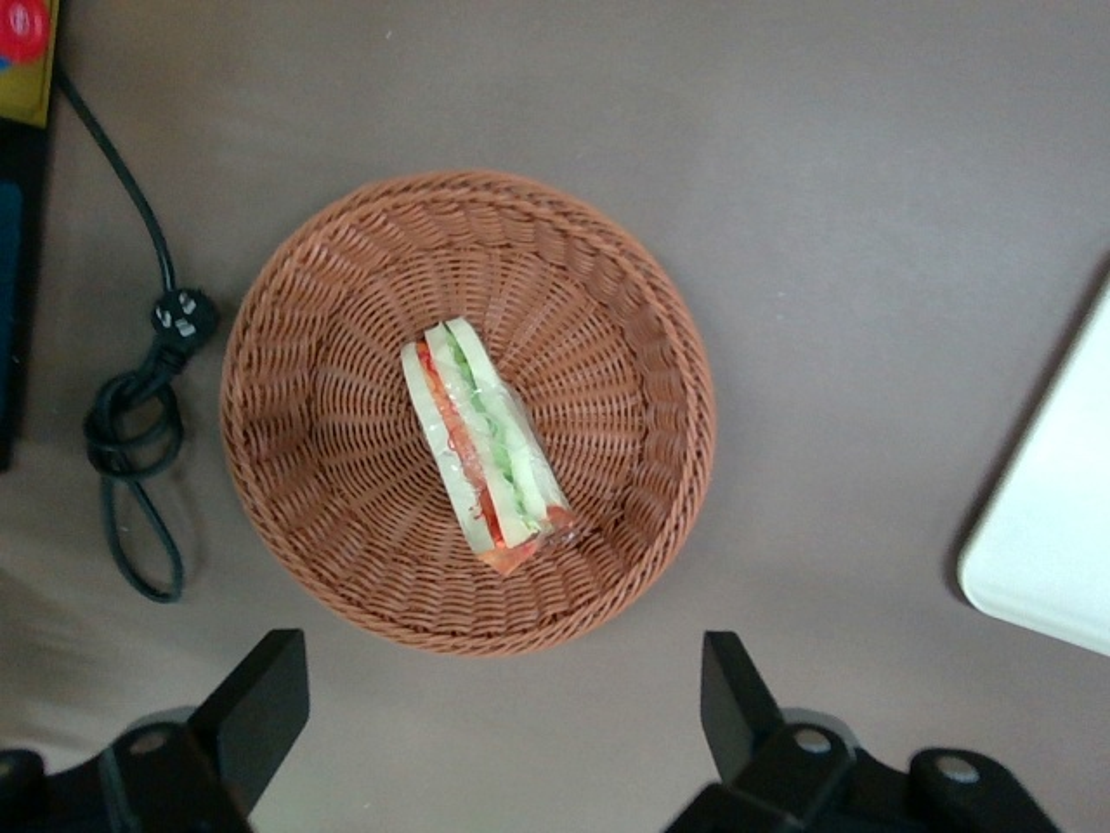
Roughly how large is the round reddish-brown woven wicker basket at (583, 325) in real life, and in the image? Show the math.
Real size ≈ 28.7 cm
Edges: (222, 413), (713, 413)
Size in pixels = 713 − 222 = 491 px
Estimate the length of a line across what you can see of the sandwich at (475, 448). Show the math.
Real size ≈ 5.4 cm
Edges: (438, 466), (529, 424)
Size in pixels = √((529 − 438)² + (466 − 424)²) = 100 px
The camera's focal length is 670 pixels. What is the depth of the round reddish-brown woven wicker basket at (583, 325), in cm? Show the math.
Distance = focal length × real size ÷ size in pixels = 670 × 28.7 ÷ 491 = 39.2 cm
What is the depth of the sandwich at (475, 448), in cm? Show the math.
Distance = focal length × real size ÷ size in pixels = 670 × 5.4 ÷ 100 = 36.2 cm
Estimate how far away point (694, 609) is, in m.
0.476
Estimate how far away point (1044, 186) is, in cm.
40.2
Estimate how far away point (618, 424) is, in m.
0.432
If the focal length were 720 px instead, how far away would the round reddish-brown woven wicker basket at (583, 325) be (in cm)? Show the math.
Distance = focal length × real size ÷ size in pixels = 720 × 28.7 ÷ 491 = 42.1 cm
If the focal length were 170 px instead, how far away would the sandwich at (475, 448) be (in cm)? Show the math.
Distance = focal length × real size ÷ size in pixels = 170 × 5.4 ÷ 100 = 9.2 cm
